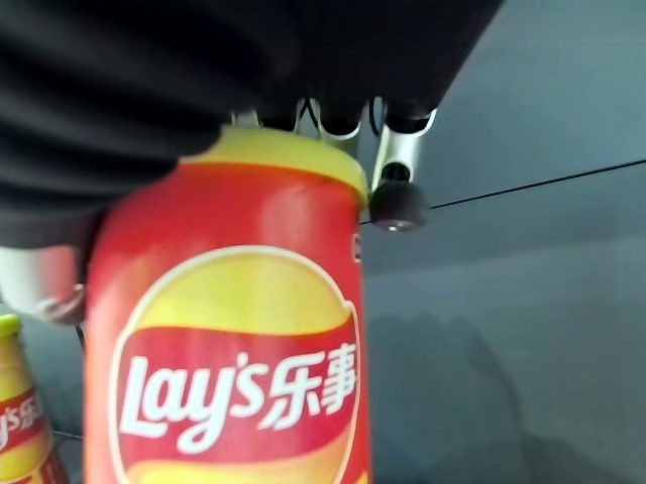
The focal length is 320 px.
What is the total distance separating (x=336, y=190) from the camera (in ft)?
0.233

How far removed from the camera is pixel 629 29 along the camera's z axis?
0.449 ft

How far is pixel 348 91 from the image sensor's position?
0.068m

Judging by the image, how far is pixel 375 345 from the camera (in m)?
0.228

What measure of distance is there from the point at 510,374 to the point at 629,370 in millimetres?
56

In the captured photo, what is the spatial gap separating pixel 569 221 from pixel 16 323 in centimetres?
27.9

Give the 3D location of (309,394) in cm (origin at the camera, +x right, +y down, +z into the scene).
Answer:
(0.0, 2.7, 6.4)

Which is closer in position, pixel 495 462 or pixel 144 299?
pixel 144 299

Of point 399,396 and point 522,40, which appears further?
point 399,396

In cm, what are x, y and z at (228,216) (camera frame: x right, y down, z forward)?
(-1.5, -0.8, 6.2)

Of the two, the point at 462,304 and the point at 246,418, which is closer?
the point at 246,418

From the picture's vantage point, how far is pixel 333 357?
2.66 inches

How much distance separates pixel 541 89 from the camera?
156 mm

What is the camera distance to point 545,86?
0.155m

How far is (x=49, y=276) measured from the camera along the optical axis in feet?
0.223

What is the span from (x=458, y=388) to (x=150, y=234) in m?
0.216

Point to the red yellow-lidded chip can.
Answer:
(238,343)

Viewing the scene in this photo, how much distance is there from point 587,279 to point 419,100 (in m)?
0.160
